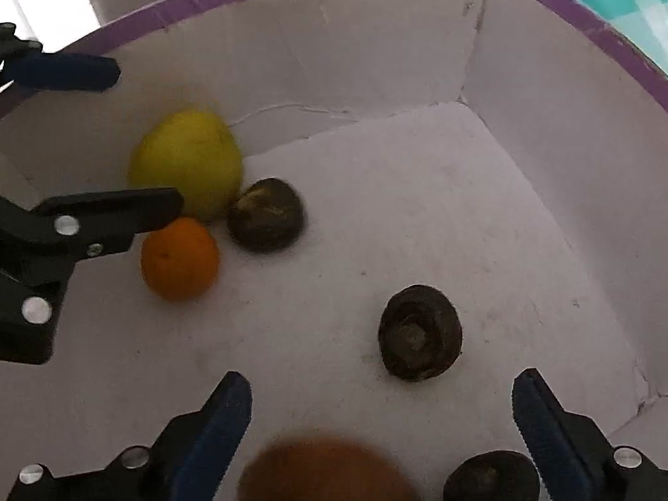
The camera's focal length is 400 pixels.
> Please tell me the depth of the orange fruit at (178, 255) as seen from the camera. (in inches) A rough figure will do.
Roughly 7 inches from the viewpoint.
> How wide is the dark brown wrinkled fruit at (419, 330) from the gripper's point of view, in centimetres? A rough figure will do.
It measures about 4 centimetres.
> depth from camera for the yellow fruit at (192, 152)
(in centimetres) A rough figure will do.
Around 17 centimetres.
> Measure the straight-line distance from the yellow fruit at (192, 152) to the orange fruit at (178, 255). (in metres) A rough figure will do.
About 0.05 metres, straight-line.
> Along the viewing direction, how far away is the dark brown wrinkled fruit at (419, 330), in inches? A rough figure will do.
Around 7 inches.
